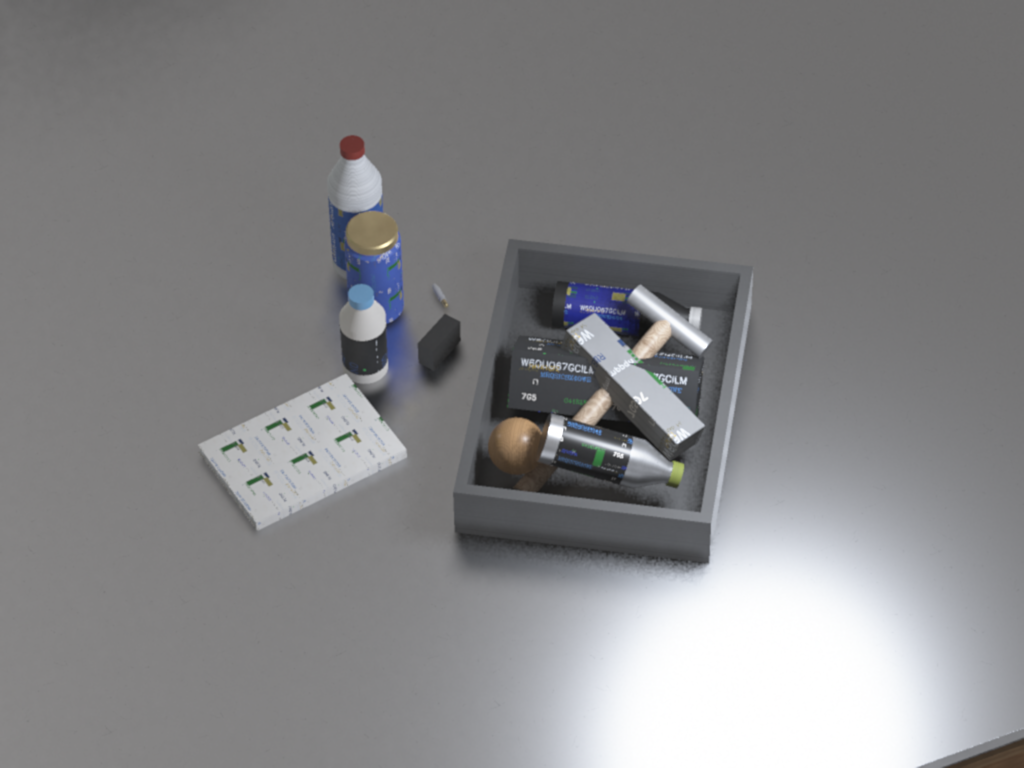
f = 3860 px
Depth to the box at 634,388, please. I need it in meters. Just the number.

4.52

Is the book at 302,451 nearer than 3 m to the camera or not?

no

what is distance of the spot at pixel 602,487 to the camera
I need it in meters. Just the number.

4.55

